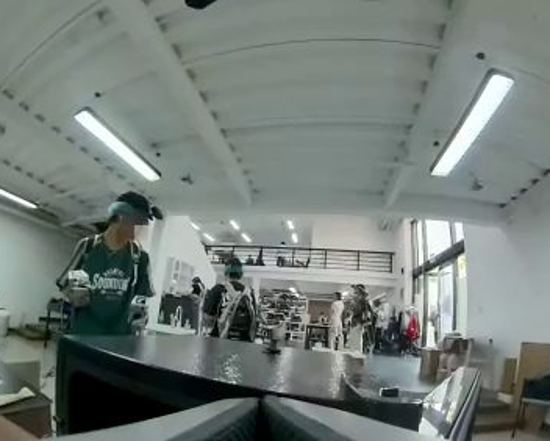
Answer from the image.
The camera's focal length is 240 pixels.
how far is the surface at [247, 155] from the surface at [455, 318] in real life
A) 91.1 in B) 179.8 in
B
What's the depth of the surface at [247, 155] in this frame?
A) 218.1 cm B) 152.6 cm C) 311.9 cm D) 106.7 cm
C
